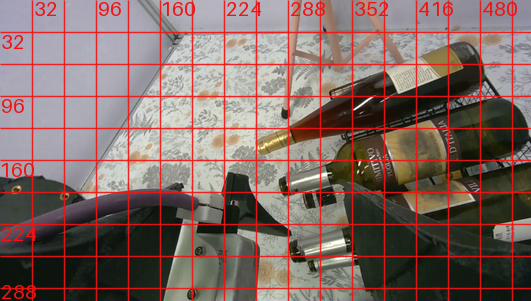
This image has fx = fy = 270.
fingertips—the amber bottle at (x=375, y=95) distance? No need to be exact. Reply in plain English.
28 cm, roughly.
